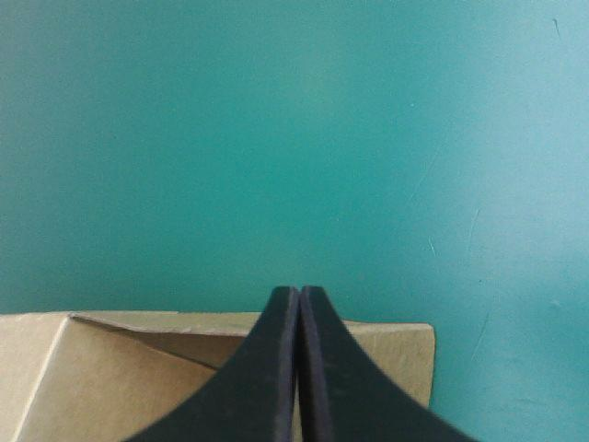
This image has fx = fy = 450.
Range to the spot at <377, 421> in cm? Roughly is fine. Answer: 6 cm
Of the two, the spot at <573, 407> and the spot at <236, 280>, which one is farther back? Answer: the spot at <236, 280>
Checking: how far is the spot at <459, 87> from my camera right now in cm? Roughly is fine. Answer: 30 cm
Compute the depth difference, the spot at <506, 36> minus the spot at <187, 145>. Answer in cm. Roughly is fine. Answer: -14 cm
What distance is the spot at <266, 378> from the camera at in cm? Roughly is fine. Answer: 8 cm
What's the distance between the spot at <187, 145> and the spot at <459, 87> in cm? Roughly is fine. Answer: 25 cm
